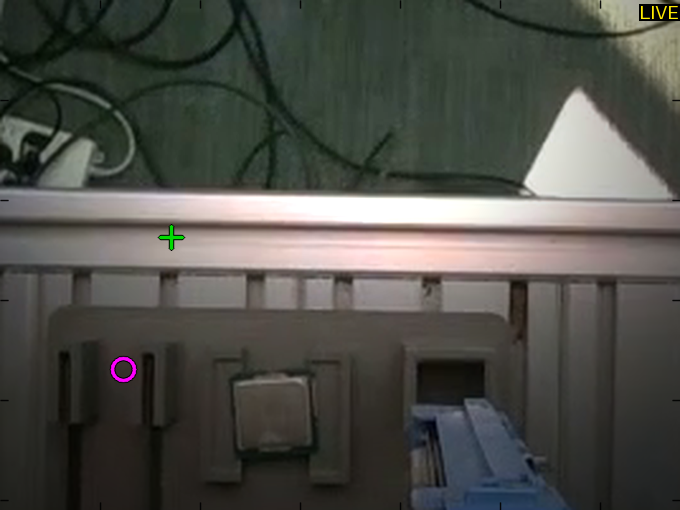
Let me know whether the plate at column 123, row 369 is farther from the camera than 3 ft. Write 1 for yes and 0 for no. 0
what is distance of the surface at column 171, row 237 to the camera 1.5 ft
